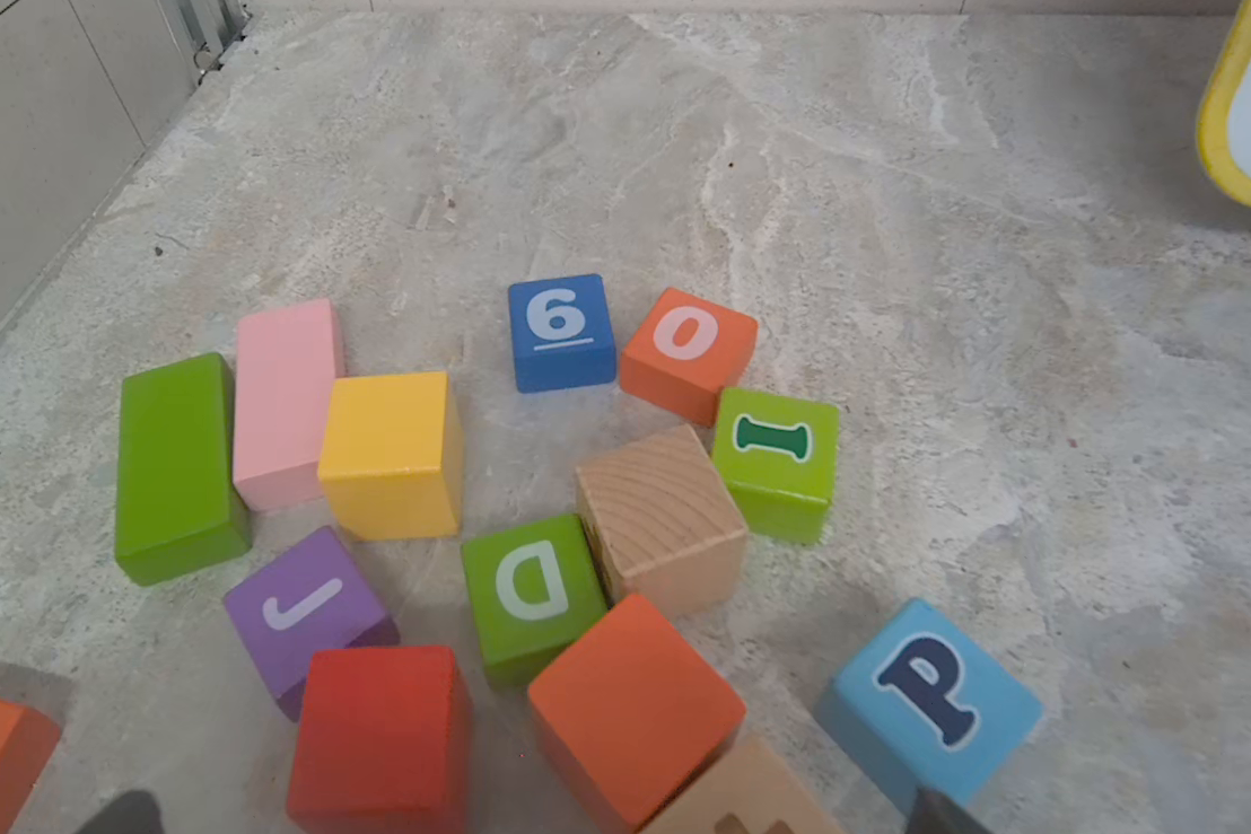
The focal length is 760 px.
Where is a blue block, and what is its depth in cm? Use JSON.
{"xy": [923, 710], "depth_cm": 14.3}
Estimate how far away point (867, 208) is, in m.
0.257
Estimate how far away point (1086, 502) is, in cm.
18.4
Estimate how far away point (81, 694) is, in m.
0.180
